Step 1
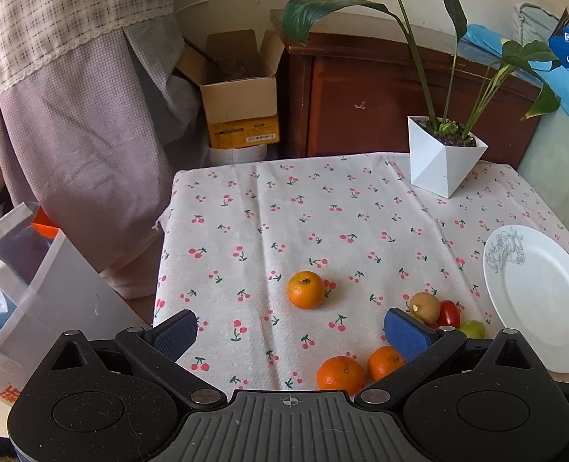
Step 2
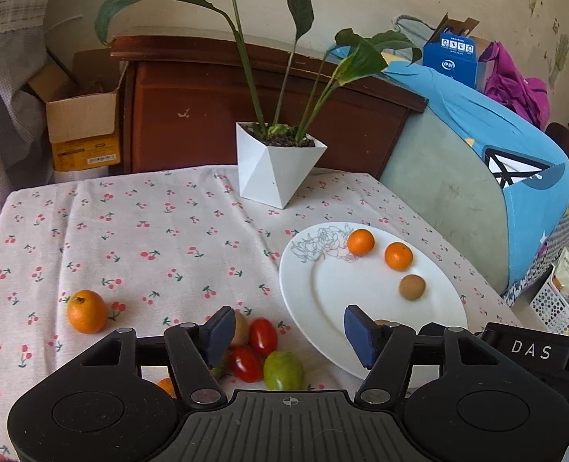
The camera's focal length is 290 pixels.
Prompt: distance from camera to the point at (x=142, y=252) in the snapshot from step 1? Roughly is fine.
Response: About 51 cm from the camera.

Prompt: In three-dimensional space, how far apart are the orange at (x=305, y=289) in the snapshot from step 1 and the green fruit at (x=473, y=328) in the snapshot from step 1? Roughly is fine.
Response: ~15 cm

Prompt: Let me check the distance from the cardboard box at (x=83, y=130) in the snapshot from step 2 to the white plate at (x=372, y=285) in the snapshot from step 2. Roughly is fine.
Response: Around 47 cm.

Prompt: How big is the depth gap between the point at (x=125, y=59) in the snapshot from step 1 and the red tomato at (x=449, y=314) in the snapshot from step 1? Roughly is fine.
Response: The gap is 8 cm.

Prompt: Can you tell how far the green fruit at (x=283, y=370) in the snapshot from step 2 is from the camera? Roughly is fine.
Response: About 17 cm from the camera.

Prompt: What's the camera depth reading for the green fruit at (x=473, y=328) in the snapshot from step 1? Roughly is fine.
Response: Roughly 19 cm.

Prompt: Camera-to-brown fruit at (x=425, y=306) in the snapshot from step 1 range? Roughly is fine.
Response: The brown fruit at (x=425, y=306) in the snapshot from step 1 sits about 21 cm away.

